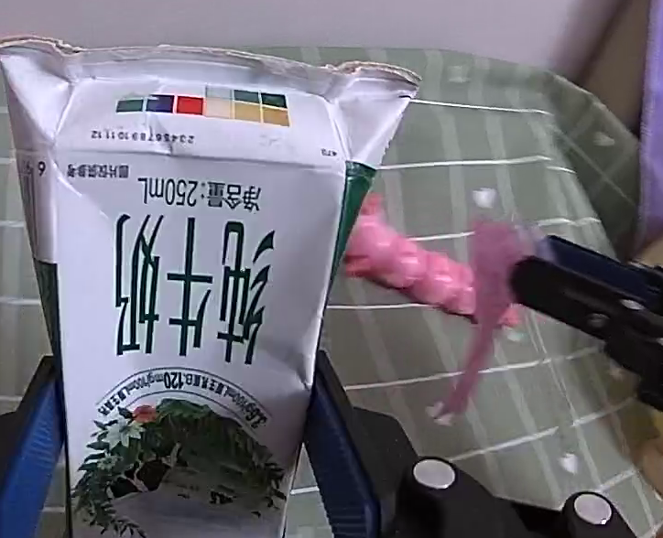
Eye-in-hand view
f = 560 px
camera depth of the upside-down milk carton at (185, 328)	10 centimetres.
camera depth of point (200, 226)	9 centimetres.
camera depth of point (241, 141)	9 centimetres.
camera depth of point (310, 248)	10 centimetres.
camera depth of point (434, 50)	39 centimetres.
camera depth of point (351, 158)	10 centimetres.
